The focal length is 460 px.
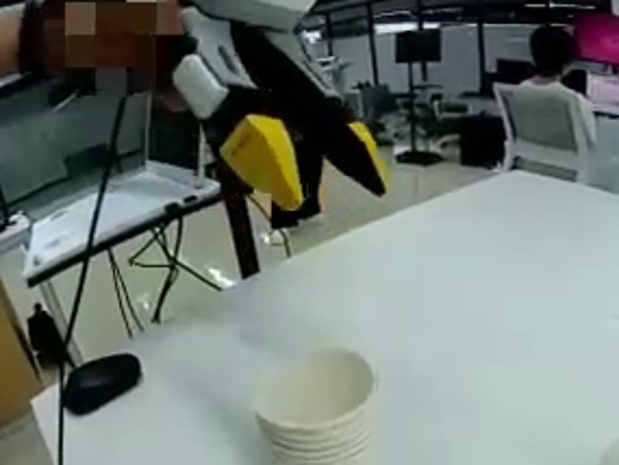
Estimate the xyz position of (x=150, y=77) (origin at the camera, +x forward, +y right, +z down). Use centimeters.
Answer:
(27.4, -10.1, -10.6)

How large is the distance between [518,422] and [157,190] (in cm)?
53.2

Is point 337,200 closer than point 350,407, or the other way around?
point 350,407

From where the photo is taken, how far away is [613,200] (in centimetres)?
88.9

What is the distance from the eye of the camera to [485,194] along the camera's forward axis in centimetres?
95.3

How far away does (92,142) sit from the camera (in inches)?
215.72

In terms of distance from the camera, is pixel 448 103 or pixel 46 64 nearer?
pixel 46 64

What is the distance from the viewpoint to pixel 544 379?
37.6 cm

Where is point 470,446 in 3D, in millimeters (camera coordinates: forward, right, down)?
(314, 128, 164)

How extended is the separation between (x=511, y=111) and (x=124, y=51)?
190.8 centimetres

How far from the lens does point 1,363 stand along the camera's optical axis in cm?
149.3

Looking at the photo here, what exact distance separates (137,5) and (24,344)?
6.040ft

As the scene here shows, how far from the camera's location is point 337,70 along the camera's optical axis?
18.184ft

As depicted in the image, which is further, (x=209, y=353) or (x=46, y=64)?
(x=209, y=353)

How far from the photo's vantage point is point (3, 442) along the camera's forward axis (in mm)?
1442

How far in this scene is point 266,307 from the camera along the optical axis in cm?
57.5

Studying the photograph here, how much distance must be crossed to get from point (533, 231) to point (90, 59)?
711 millimetres
